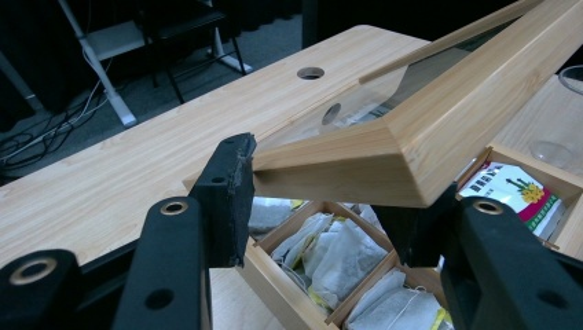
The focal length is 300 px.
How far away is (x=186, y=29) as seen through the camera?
1519 millimetres

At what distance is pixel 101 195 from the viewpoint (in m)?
0.350

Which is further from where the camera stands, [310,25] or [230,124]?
[310,25]

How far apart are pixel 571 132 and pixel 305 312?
430mm

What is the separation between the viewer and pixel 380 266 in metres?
0.192

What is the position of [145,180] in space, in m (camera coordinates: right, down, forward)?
(-0.178, 0.020, 0.364)

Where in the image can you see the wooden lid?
(384, 156)

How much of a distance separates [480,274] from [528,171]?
0.240 meters

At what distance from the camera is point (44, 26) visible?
159.8 cm

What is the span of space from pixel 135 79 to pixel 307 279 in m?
2.163

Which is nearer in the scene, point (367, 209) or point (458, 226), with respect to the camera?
point (458, 226)

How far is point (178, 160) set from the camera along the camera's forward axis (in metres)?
0.388

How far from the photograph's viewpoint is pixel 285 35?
8.084ft

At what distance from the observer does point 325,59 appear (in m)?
0.572

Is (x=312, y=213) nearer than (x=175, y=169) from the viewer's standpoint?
Yes

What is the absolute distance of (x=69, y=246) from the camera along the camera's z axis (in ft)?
0.987

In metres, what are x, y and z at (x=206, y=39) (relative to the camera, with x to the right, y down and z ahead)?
(-0.635, -0.955, 2.260)

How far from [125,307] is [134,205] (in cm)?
32.6
